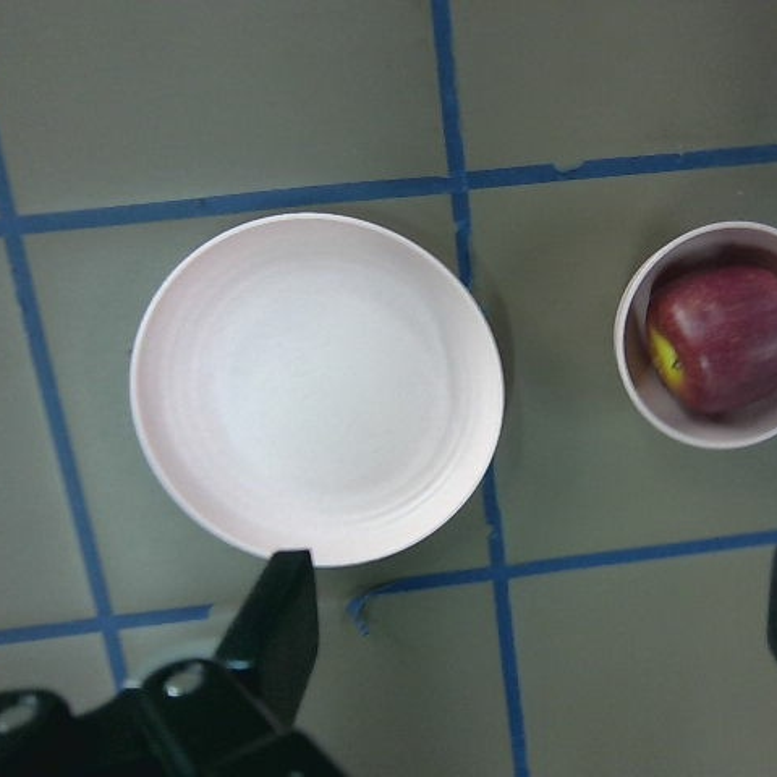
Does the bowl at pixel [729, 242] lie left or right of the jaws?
right
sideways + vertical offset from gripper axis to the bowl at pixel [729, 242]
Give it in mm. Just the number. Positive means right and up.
113, 63
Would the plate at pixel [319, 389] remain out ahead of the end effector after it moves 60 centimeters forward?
no
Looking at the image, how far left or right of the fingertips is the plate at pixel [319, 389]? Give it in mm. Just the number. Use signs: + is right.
-112
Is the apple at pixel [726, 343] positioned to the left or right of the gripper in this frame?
right
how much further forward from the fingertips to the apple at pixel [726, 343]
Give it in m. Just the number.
0.234
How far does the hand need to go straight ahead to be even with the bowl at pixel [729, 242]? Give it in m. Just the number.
0.267
